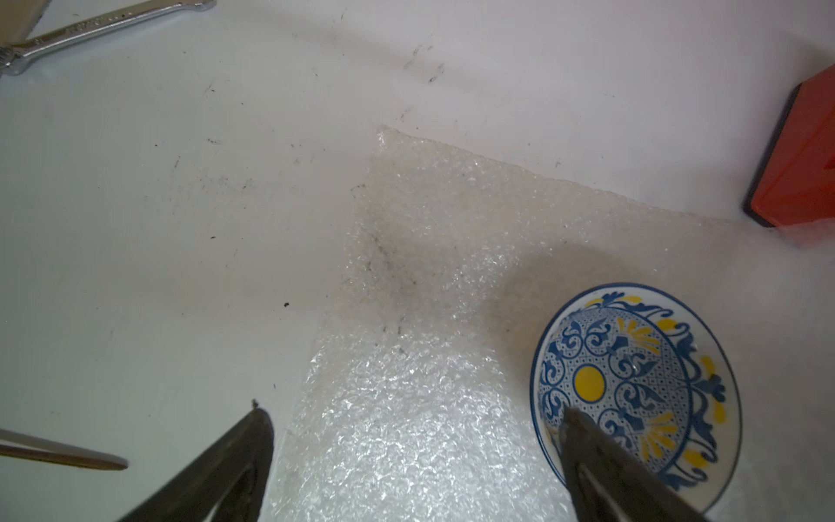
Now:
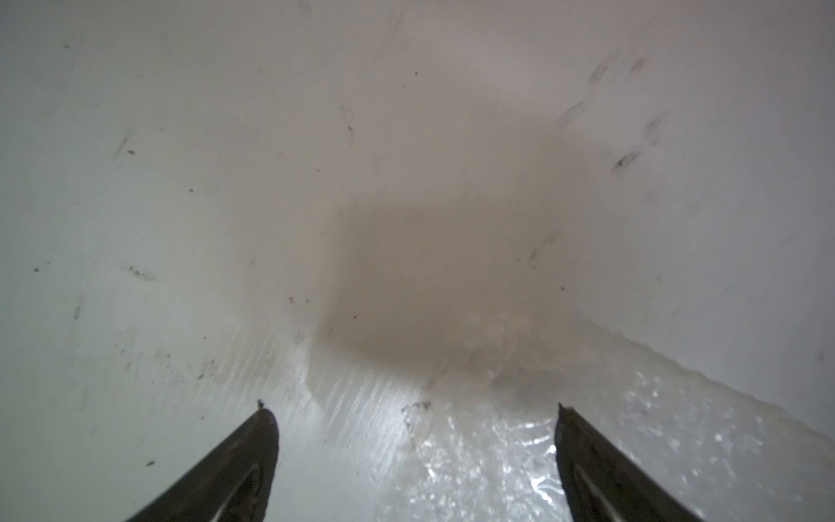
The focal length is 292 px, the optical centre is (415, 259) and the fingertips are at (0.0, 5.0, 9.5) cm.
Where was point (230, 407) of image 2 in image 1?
[261, 201]
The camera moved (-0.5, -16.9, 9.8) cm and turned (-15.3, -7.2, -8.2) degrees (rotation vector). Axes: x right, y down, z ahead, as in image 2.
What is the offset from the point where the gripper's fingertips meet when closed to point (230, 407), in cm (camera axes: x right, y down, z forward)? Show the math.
In image 1: (261, 201)
Lens distortion: small
With the camera's turn undone = (261, 201) rotated by (15.3, 7.2, 8.2) degrees = (308, 99)
Parallax in y = 99 - 407 = -308 px
Pixels from centre = 99 - 259 = -160 px
Depth = (focal length · move down - pixels from centre · move ahead) / parallax = (292 · (-16.9) - (-160) · 9.8) / (-308) = (-4934.8 - (-1568)) / (-308) = -3366.8 / (-308) = 10.9 cm
Right of the camera ≈ -6.9 cm
Down from the camera ≈ 5.2 cm
From the fingertips = (right, down, depth) - fingertips = (-6.9, 5.2, 10.9) - (0.0, 5.0, 9.5) = (-6.9, 0.2, 1.4) cm
Between the fingers? no
